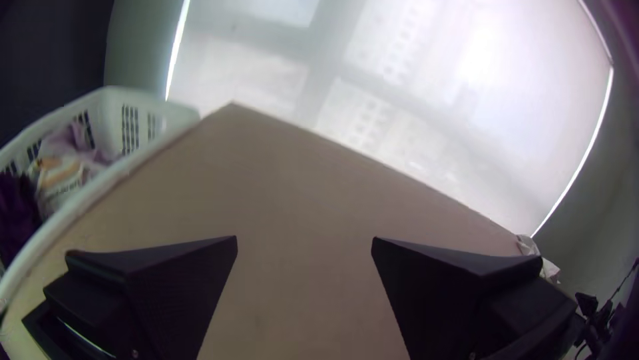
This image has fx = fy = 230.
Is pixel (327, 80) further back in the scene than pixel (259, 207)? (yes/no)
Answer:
yes
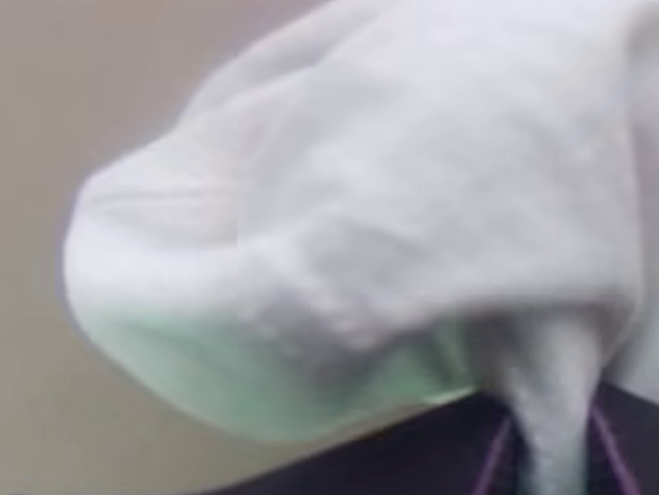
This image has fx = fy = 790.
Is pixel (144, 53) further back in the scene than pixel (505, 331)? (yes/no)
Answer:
yes
